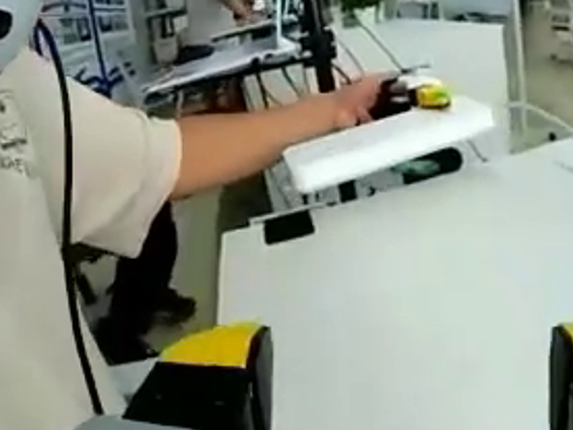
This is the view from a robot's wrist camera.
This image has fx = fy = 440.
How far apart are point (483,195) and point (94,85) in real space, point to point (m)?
Roughly 3.08m.
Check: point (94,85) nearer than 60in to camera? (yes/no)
No.
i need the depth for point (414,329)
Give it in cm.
Roughly 28cm from the viewpoint.
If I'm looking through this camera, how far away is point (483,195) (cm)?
The depth is 40cm.
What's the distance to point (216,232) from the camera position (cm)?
225cm or so.
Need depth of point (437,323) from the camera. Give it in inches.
Roughly 11in from the viewpoint.
